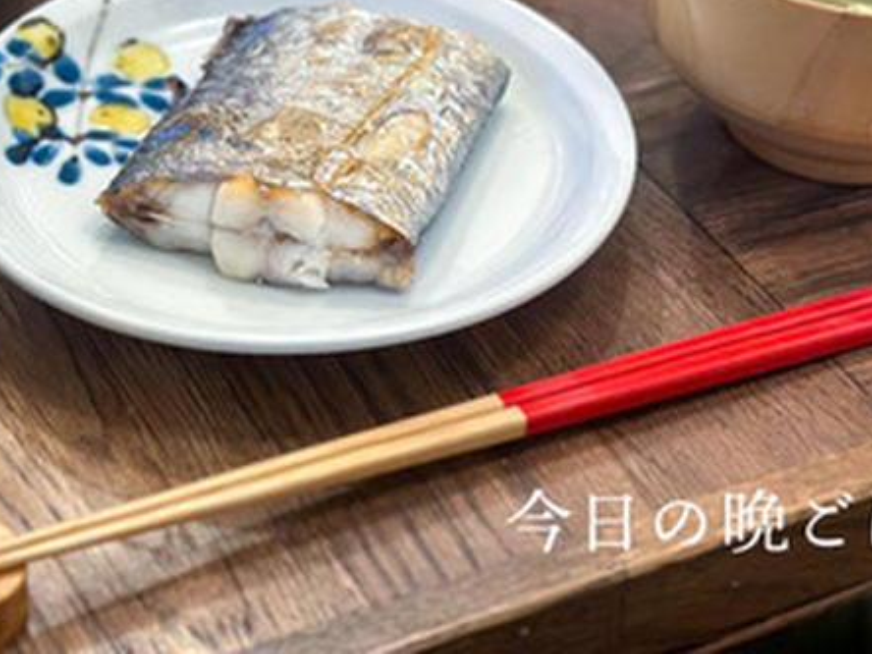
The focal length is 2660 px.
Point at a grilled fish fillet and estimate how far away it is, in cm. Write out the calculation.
Location: (311, 146)
Endpoints: (114, 220), (503, 67)
Size in pixels = sqrt((503 - 114)^2 + (220 - 67)^2) = 418 px
Actual size: about 9.6 cm
Distance from the camera = focal length * actual size / size in pixels = 2660 * 9.6 / 418 = 61.1 cm
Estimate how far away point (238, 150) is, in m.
0.605
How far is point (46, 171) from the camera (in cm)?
63.5
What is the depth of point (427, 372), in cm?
59.8
